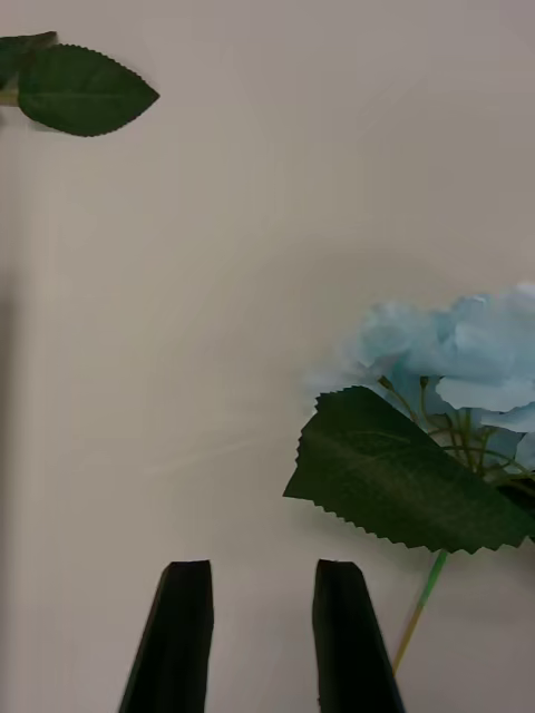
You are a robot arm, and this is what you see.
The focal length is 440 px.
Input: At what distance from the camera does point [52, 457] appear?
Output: 23.0cm
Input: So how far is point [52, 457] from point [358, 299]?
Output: 18.7cm
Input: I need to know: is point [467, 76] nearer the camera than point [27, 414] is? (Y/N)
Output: N
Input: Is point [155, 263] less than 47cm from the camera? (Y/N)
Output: Y
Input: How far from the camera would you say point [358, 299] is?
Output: 24.8cm
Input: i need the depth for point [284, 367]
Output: 24.2cm
